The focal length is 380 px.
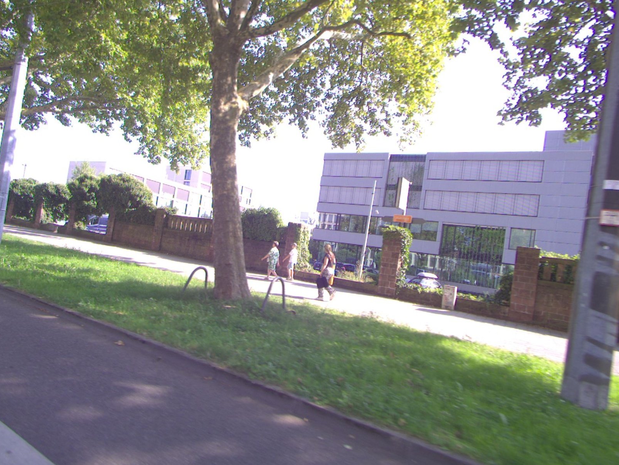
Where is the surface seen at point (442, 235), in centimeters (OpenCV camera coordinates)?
(1650, 33, 4818)

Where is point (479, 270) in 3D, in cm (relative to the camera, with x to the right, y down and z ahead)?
(2020, 438, 4598)

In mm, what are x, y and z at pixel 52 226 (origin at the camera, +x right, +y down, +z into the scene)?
(-19623, -407, 28508)

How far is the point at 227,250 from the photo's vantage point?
788cm

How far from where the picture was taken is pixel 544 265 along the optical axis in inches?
515

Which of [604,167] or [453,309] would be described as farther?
[453,309]

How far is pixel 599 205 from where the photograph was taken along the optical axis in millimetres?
5118

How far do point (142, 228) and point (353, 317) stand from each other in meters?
18.5

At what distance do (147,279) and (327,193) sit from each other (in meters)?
47.1

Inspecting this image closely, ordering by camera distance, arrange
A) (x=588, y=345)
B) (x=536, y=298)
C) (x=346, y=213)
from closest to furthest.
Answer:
(x=588, y=345), (x=536, y=298), (x=346, y=213)

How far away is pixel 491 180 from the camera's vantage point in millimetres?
45836

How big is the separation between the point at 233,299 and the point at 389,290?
9.00 m

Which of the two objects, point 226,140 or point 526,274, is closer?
point 226,140

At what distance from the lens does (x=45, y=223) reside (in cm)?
2913

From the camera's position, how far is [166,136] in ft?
65.5

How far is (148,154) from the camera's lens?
22.7 metres

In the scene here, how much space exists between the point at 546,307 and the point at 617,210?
9.21 metres

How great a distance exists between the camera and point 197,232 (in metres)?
20.9

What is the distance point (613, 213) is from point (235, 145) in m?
6.58

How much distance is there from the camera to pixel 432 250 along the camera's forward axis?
4802 centimetres

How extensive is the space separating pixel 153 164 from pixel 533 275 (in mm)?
20020

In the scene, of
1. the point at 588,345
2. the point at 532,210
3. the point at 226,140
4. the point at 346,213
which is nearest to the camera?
the point at 588,345

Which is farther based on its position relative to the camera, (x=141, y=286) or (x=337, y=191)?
(x=337, y=191)
